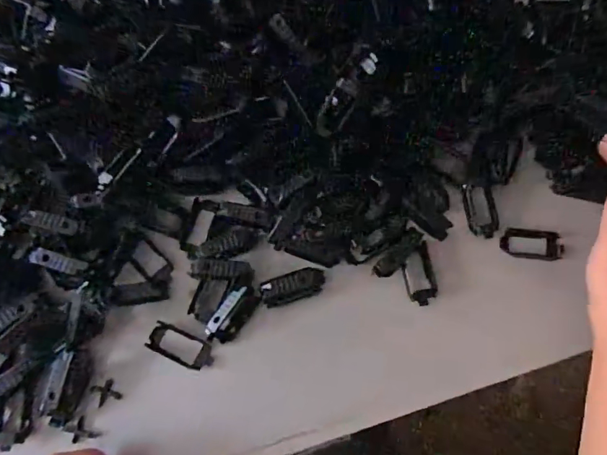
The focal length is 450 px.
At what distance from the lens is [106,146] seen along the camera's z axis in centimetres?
36.3

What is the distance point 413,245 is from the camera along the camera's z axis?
0.367 meters

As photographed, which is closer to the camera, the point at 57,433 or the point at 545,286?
the point at 57,433

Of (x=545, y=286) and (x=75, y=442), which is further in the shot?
(x=545, y=286)

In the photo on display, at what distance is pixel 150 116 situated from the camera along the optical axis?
36.5 cm

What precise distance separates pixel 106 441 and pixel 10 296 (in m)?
0.131

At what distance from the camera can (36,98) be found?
38.0 cm

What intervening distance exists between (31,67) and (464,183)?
14.42 inches

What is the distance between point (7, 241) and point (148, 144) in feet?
0.425

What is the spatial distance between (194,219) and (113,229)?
6.2 cm

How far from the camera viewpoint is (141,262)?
1.204 feet

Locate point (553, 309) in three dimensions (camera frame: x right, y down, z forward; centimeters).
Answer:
(20.9, 6.8, 37.0)

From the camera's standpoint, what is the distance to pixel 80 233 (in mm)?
357

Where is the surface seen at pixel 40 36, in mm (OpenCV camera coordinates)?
(-214, -156, 385)

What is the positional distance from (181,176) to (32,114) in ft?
0.422

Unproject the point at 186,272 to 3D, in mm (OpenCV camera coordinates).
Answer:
(-94, 36, 367)

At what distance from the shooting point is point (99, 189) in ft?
1.171

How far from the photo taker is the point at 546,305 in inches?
14.59

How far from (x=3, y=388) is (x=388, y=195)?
1.072 feet

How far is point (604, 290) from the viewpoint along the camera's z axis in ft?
0.917
